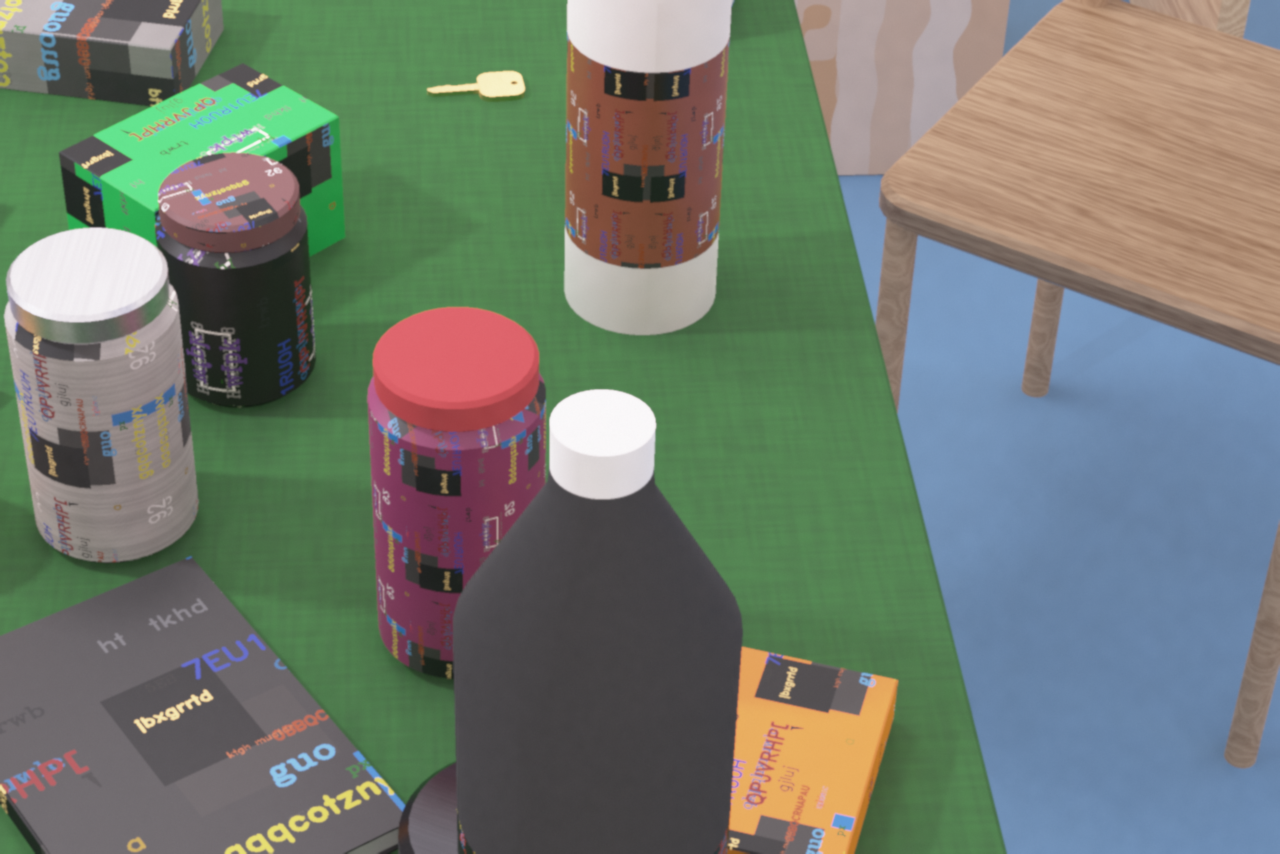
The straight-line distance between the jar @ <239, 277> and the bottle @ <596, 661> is 48 cm.
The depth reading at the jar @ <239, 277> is 119 cm.
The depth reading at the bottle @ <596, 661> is 76 cm.
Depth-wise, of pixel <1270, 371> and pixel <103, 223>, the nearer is pixel <103, 223>.
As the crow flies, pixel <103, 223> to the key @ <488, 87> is 27 cm.
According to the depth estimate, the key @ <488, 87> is 147 cm from the camera.
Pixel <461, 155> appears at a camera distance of 142 cm.
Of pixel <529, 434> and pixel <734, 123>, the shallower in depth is pixel <529, 434>.
